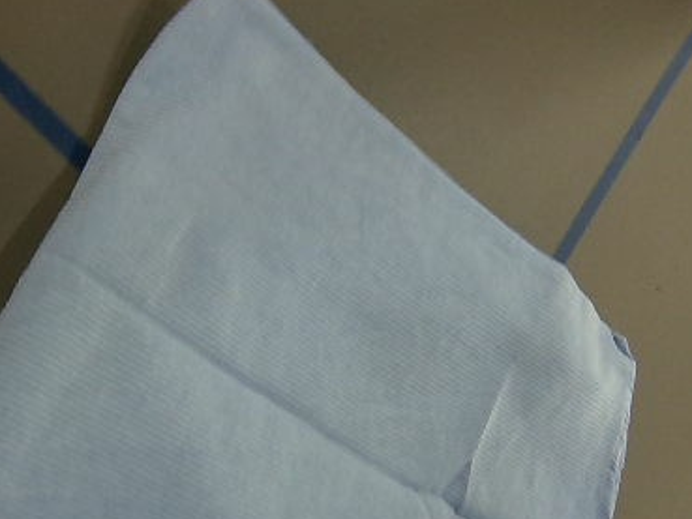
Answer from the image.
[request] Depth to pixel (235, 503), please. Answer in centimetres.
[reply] 31.2 cm.
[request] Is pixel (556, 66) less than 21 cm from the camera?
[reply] No.
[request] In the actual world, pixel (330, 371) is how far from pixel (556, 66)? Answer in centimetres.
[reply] 21.8 cm.
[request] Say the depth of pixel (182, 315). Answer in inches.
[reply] 12.1 in.
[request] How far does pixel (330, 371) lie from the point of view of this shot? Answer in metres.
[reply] 0.349 m.
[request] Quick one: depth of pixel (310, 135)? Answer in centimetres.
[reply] 35.0 cm.
